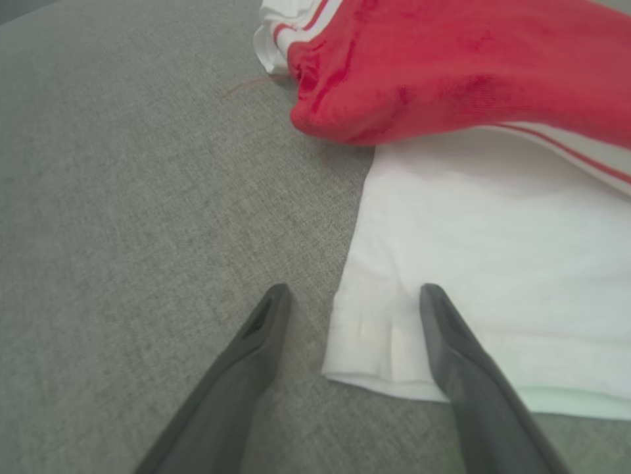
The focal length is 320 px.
**Question:** how much deeper in the frame is point (135,253) than point (221,393)
Give it in inches.
**Answer:** 1.9 in

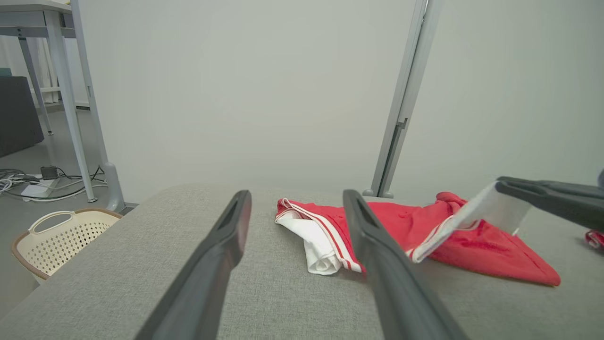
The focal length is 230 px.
**Question:** how much deeper in the frame is point (559,114) than point (273,318)
Give it in inches.
**Answer:** 18.8 in

